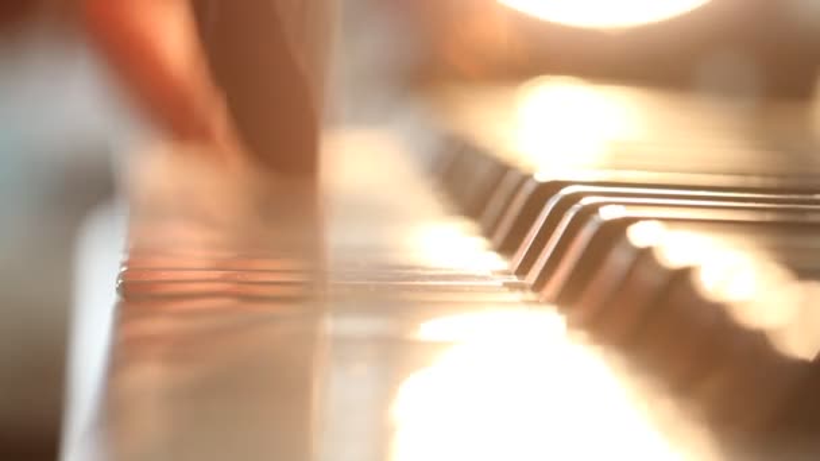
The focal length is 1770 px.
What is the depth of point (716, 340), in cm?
25.8
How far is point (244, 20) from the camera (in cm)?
30.0
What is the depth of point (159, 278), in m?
0.278
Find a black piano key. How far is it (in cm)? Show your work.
Location: (501, 200)
Opposite edges: (483, 231), (519, 170)
Size in pixels = √((519 − 483)² + (231 − 170)²) = 71 px
True size ≈ 1.4 cm
Distance from the camera = focal length × true size ÷ size in pixels = 1770 × 1.4 ÷ 71 = 34.9 cm
